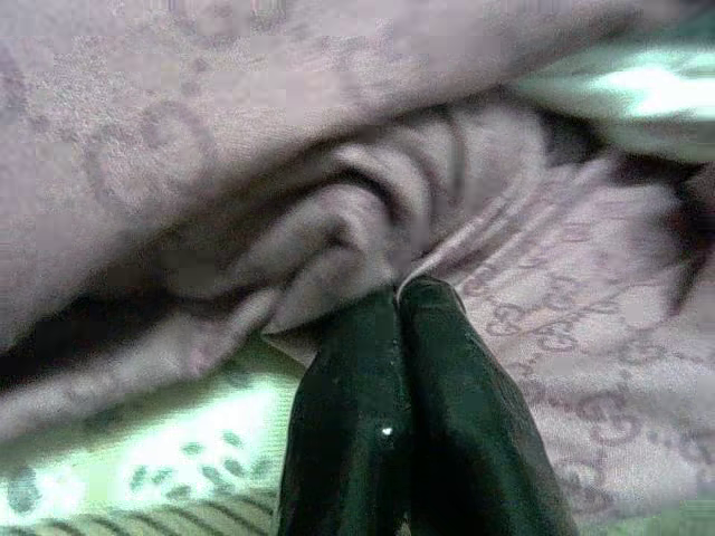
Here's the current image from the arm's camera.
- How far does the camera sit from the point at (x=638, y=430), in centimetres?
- The depth is 7.8 centimetres.
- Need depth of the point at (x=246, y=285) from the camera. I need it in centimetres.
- Maybe 7.7 centimetres.
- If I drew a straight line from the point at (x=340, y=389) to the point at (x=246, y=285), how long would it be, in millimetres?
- Just about 27 millimetres.
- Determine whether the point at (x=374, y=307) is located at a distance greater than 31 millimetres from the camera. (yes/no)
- yes
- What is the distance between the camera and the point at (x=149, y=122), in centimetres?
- Depth: 6.5 centimetres.
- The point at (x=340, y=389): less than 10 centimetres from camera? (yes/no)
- yes
